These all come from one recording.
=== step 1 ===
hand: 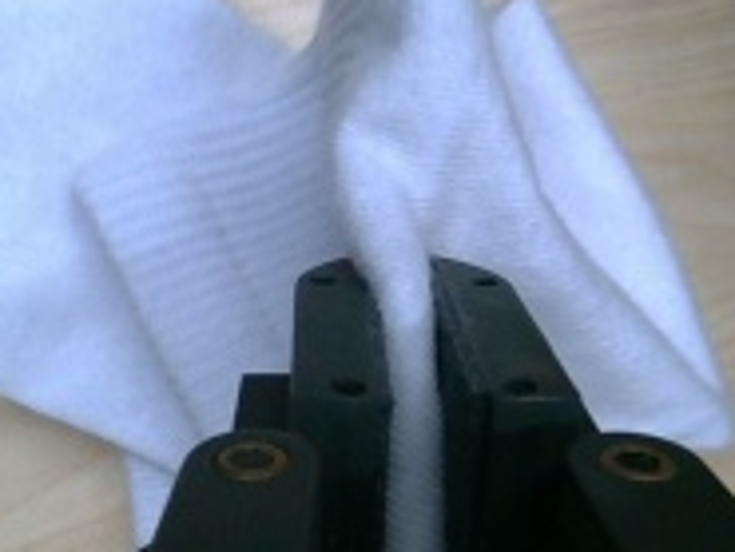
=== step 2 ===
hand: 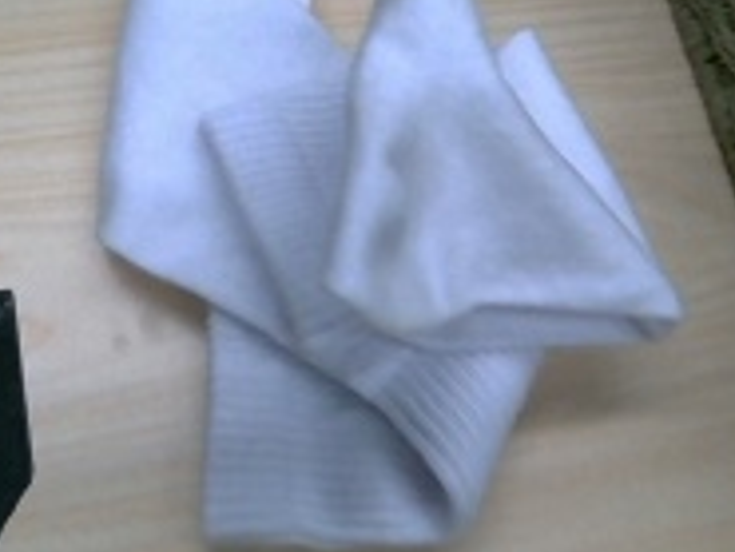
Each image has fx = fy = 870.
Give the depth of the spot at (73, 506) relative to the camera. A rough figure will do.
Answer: 0.19 m
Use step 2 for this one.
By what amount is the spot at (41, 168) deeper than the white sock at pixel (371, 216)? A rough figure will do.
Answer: 0.04 m
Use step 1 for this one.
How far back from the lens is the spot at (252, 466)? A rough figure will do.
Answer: 0.08 m
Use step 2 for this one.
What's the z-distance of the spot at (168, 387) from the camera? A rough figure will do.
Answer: 0.20 m
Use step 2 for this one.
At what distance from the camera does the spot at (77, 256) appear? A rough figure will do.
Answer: 0.21 m
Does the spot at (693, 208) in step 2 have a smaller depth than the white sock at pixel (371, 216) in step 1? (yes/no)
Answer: no
